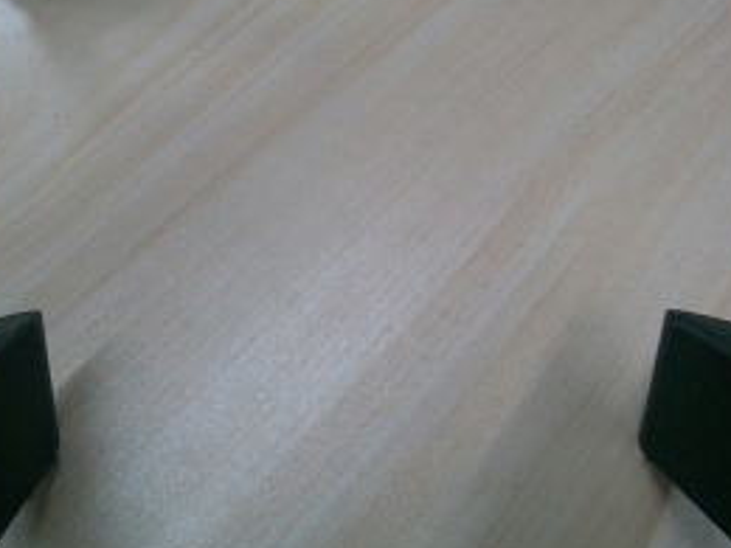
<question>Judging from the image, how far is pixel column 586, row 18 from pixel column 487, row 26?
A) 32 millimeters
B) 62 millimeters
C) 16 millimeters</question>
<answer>A</answer>
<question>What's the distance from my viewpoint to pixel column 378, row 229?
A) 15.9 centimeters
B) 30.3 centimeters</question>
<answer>A</answer>
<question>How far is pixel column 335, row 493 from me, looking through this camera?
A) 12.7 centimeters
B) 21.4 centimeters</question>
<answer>A</answer>
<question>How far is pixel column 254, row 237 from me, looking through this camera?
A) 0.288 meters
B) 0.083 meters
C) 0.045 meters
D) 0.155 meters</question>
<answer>D</answer>
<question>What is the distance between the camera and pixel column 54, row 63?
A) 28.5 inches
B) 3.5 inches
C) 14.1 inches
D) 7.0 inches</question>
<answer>D</answer>
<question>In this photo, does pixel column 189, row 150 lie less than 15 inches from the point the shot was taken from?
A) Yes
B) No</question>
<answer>A</answer>
